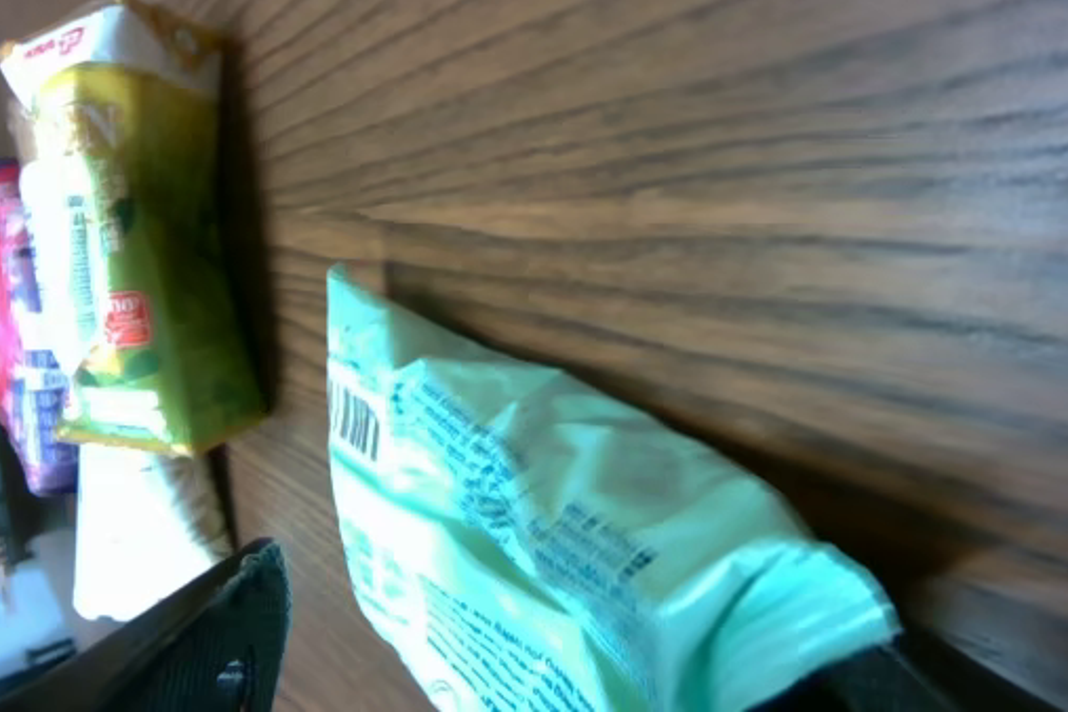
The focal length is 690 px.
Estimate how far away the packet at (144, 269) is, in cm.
19.0
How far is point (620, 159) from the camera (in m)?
0.110
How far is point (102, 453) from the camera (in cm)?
25.4
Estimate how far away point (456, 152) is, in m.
0.140
